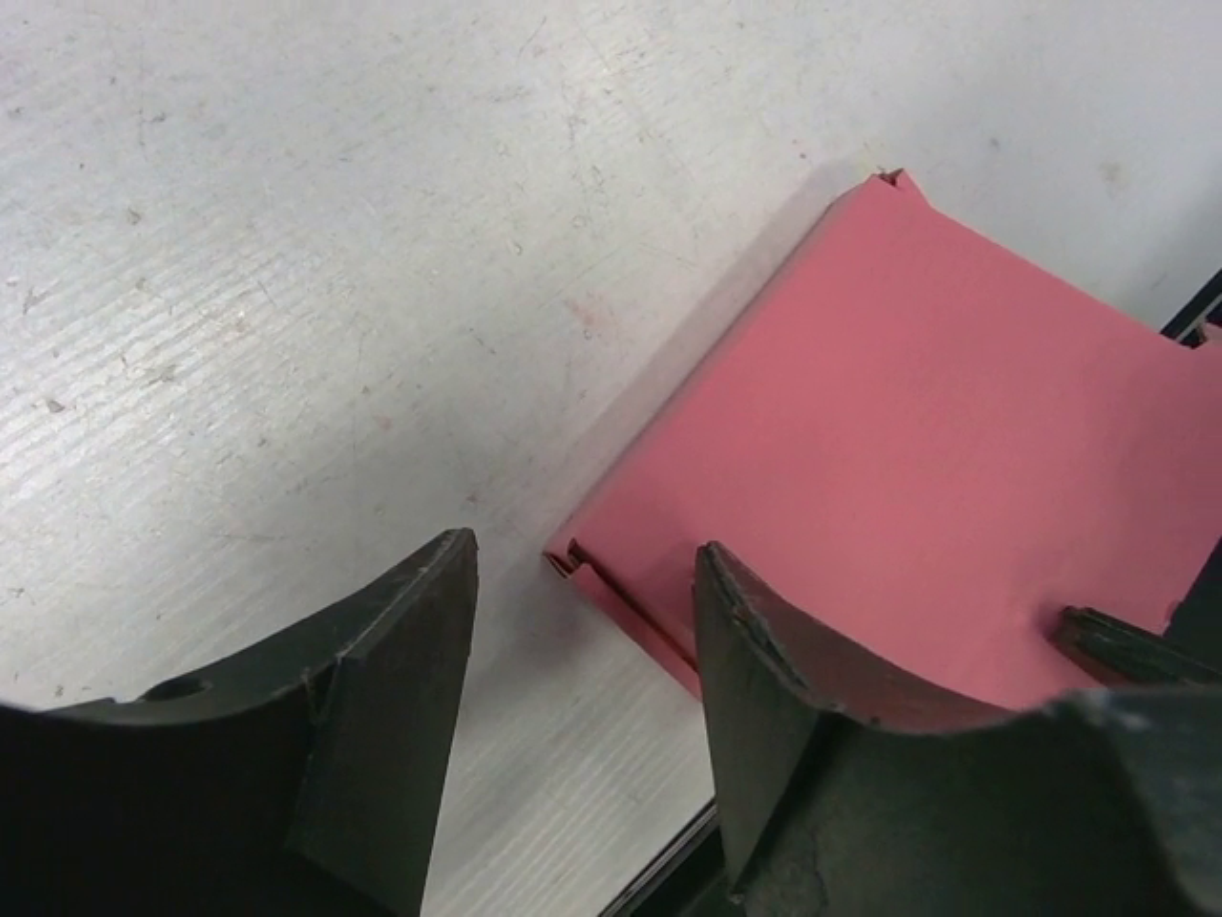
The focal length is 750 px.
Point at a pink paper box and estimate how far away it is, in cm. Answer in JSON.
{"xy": [940, 444], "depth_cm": 17.6}
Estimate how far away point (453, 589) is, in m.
0.127
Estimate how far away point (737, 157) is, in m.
0.195
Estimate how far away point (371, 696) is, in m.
0.086
